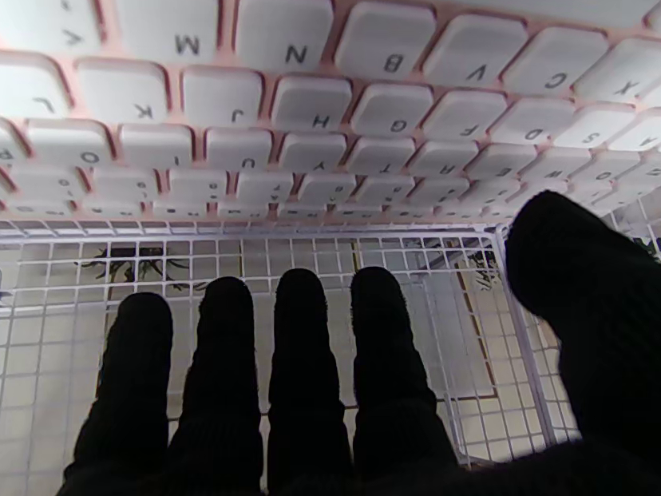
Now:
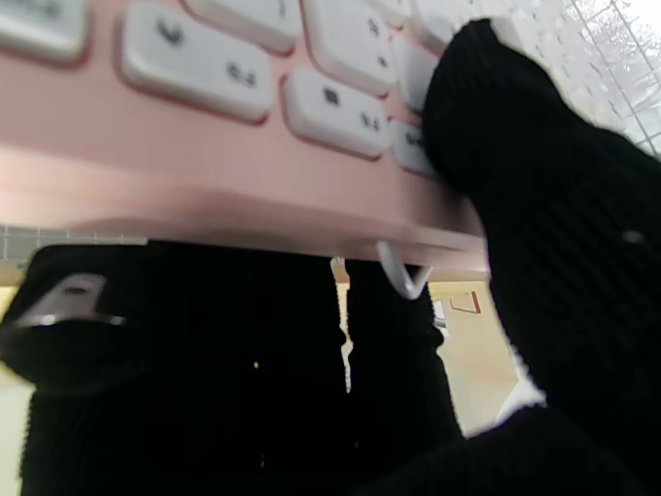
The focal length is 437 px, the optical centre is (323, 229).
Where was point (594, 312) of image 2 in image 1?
on the gripper
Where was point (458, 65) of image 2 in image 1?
moved
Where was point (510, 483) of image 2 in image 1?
on the gripper
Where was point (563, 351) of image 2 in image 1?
on the gripper
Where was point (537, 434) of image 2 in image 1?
on the gripper
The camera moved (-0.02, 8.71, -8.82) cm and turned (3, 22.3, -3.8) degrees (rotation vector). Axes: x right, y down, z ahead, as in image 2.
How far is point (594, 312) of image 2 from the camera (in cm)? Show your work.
Same point in image 1: it moves with the camera, so can't triangulate
Depth by eye ≈ 5.5 cm
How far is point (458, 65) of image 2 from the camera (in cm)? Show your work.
Same point in image 1: it moved, so can't triangulate
Depth by eye ≈ 8.6 cm
